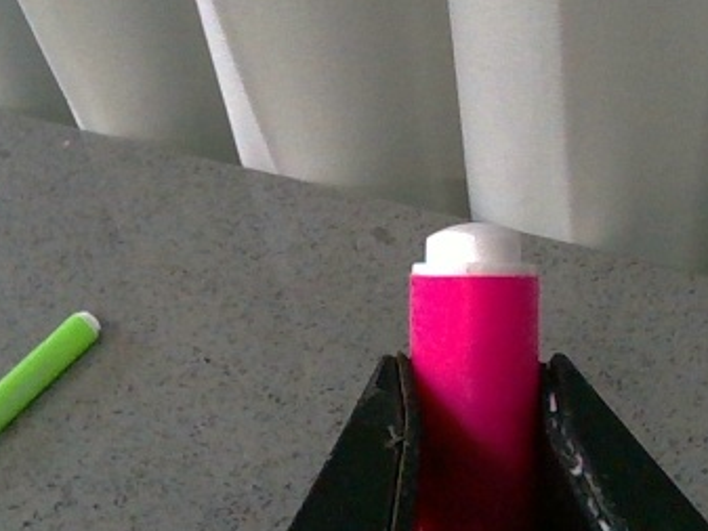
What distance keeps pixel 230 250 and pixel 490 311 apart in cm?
35.1

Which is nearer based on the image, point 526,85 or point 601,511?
point 601,511

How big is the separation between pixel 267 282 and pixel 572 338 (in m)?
0.15

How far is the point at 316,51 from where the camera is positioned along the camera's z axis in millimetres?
404

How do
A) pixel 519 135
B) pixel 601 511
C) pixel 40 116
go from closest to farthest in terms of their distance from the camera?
pixel 601 511 < pixel 519 135 < pixel 40 116

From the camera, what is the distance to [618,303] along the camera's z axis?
0.36 metres

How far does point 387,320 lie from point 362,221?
7.4cm

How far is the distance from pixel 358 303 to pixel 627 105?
0.483ft

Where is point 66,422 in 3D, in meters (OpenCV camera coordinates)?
(-0.121, 0.066, 0.363)

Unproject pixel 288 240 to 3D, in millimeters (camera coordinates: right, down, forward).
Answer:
(-33, -13, 428)

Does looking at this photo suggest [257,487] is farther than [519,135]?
No

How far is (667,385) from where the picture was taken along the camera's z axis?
0.32m

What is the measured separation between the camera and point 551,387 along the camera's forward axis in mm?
90

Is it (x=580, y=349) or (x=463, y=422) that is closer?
(x=463, y=422)

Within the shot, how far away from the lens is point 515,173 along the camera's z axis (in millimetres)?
372

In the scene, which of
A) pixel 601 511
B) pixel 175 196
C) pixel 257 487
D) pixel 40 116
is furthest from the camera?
pixel 40 116

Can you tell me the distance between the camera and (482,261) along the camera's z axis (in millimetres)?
91

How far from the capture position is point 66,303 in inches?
16.68

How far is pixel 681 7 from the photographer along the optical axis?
332 millimetres

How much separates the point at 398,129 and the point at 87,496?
9.07 inches

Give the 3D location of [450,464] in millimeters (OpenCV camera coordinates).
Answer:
(10, 21, 90)

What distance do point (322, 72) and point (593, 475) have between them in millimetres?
359

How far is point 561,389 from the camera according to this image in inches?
3.47
